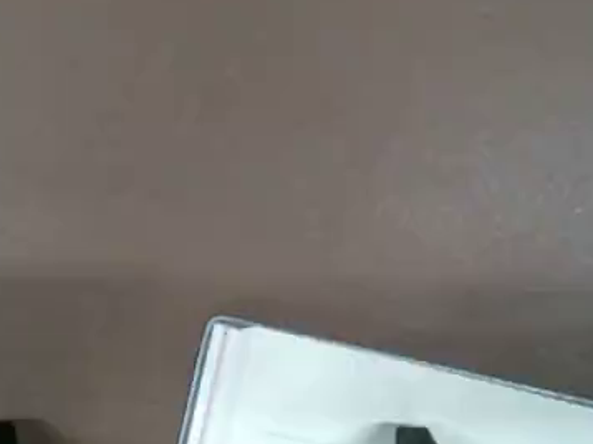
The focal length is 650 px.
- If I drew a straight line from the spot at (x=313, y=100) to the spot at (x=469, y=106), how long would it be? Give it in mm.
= 37
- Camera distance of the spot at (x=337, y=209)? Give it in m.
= 0.153
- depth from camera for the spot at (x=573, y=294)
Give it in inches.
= 6.2
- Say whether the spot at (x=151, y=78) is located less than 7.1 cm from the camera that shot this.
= No
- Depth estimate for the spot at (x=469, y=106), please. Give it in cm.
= 15.7
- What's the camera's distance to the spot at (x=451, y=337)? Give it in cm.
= 15.3
